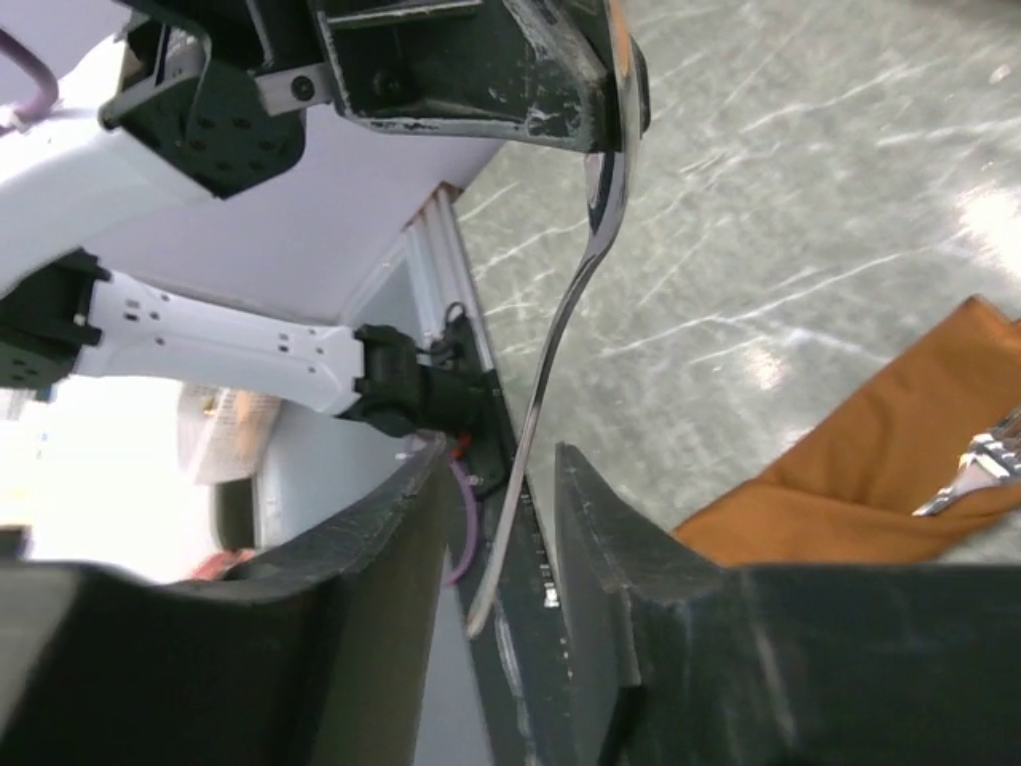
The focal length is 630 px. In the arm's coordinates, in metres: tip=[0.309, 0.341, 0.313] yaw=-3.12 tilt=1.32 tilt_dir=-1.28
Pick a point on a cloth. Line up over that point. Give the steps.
Cloth: at (841, 493)
Where the gripper would land: (893, 532)
Error right in the image ≈ -0.024 m
Error up in the image ≈ 0.024 m
Image right, in the arm's axes = (cos(yaw), sin(yaw)) = (cos(-3.12), sin(-3.12)) = (-1.000, -0.022)
Image up, in the arm's axes = (-sin(yaw), cos(yaw)) = (0.022, -1.000)
Move = error right × image right + error up × image up = -0.024 × (-1.000, -0.022) + 0.024 × (0.022, -1.000) = (0.025, -0.023) m
Goal = tip + move = (0.309, 0.341) + (0.025, -0.023) = (0.334, 0.318) m
Distance to move = √(0.025² + (-0.023)²) = 0.034 m
Lined up already (within 0.02 m)? 0.034 ≥ 0.02, so no
